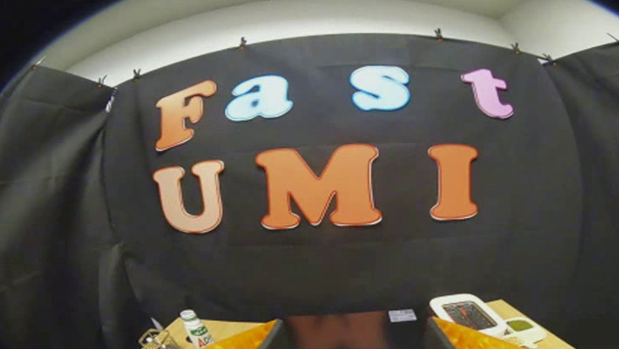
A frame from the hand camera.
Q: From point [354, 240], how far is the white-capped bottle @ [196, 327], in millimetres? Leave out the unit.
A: 530
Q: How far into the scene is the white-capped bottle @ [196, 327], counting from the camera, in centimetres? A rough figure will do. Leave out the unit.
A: 53
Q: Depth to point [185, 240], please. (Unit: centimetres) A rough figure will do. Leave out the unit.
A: 89
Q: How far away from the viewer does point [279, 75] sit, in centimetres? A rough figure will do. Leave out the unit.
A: 88
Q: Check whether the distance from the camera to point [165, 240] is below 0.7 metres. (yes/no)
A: No.
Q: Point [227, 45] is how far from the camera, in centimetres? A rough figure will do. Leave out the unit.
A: 98
